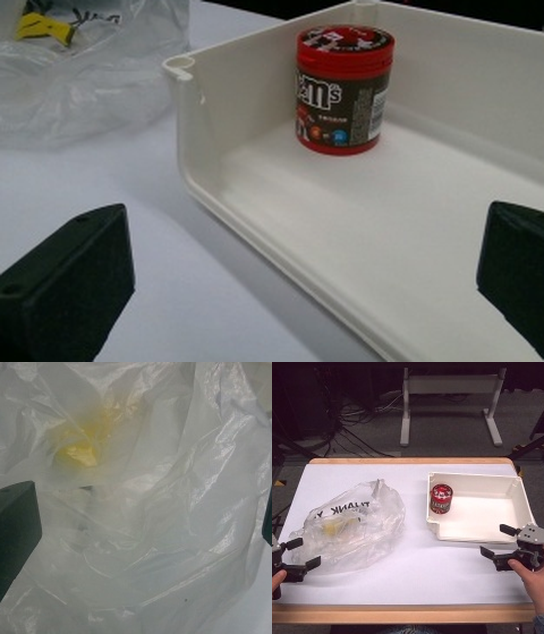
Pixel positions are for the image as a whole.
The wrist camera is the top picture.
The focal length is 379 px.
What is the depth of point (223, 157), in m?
0.277
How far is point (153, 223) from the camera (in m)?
0.232
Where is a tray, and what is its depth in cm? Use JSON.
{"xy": [190, 66], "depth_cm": 21.9}
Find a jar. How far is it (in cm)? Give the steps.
Position in the image: (344, 89)
Endpoints: (342, 154), (346, 25)
Size in pixels = √((346 − 342)² + (154 − 25)²) = 129 px
Real size ≈ 8.9 cm
Distance = focal length × real size ÷ size in pixels = 379 × 8.9 ÷ 129 = 26.1 cm
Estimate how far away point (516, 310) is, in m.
0.079
